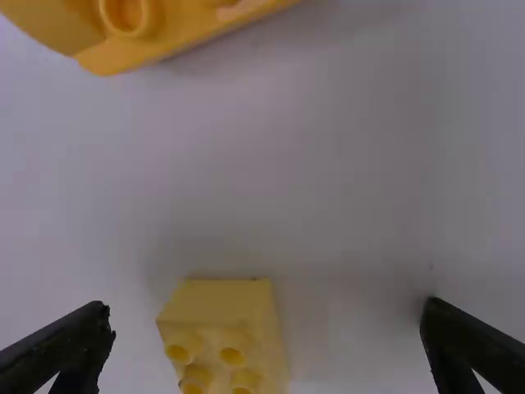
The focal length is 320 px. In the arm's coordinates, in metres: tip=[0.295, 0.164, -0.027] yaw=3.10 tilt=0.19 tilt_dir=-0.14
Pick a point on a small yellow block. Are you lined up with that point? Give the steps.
Small yellow block: at (217, 324)
Going straight down, the gripper lands at: (265, 318)
Offset right in the image ≈ -0.010 m
Offset up in the image ≈ 0.008 m
Image right, in the arm's axes = (cos(yaw), sin(yaw)) = (cos(3.10), sin(3.10)) = (-0.999, 0.042)
Image up, in the arm's axes = (-sin(yaw), cos(yaw)) = (-0.042, -0.999)
Move = offset right × image right + offset up × image up = -0.010 × (-0.999, 0.042) + 0.008 × (-0.042, -0.999) = (0.010, -0.008) m
Target = tip + move = (0.295, 0.164) + (0.010, -0.008) = (0.305, 0.156) m
Distance to move = √(0.010² + (-0.008)²) = 0.013 m
Lined up (within 0.02 m)? 0.013 < 0.02, so yes
